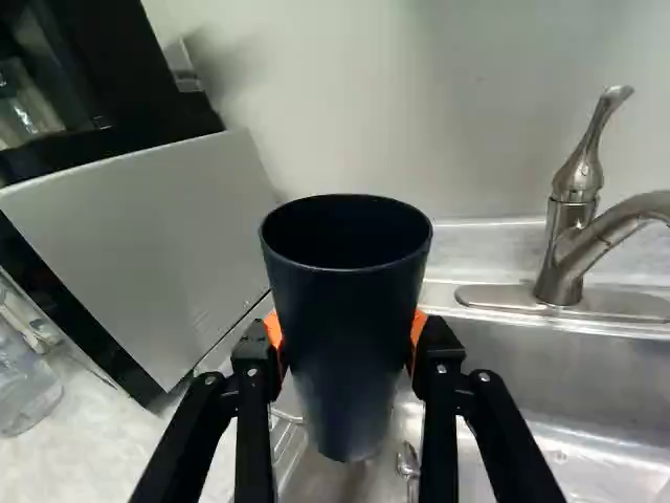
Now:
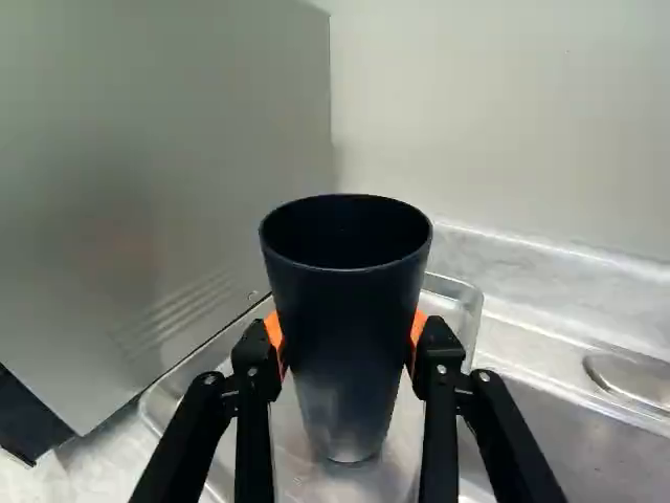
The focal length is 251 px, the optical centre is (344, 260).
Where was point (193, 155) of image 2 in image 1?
[192, 234]
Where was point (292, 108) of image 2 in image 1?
[241, 188]
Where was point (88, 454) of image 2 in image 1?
[171, 405]
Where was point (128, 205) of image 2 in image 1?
[167, 267]
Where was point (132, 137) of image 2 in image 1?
[163, 236]
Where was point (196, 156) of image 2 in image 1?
[193, 234]
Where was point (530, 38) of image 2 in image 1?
[366, 109]
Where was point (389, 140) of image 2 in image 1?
[314, 182]
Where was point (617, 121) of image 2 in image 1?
[430, 142]
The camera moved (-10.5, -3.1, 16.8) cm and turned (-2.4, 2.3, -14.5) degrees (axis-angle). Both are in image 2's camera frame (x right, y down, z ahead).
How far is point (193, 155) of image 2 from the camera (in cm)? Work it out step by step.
Same point in image 1: (192, 234)
Lens distortion: small
Without the rotation = (192, 234) rotated by (2.4, -2.3, 14.5) degrees = (190, 183)
Parallax in y = 183 - 155 = 28 px
Pixels from centre = 183 - 260 = -77 px
Depth = (focal length * move down - pixels from centre * move ahead) / parallax = (251 * (-3.1) - (-77) * 16.8) / 28 = (-778.1 - (-1293.6)) / 28 = 515.5 / 28 = 18.4 cm
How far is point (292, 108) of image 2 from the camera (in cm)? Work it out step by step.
Same point in image 1: (241, 188)
Lens distortion: small
Without the rotation = (241, 188) rotated by (2.4, -2.3, 14.5) degrees = (251, 150)
Parallax in y = 150 - 108 = 42 px
Pixels from centre = 150 - 260 = -110 px
Depth = (focal length * move down - pixels from centre * move ahead) / parallax = (251 * (-3.1) - (-110) * 16.8) / 42 = (-778.1 - (-1848)) / 42 = 1069.9 / 42 = 25.5 cm
